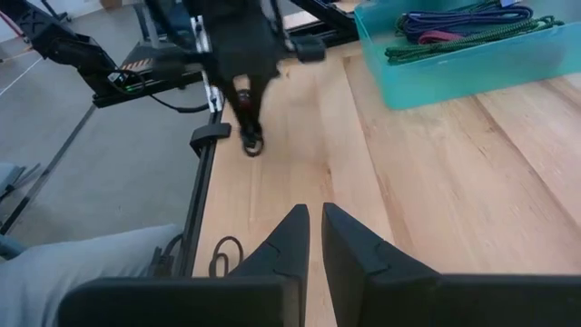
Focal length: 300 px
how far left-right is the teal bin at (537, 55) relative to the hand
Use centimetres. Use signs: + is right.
+25.5
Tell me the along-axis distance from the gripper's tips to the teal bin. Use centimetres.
23.9
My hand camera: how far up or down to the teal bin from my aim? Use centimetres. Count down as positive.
-5.6
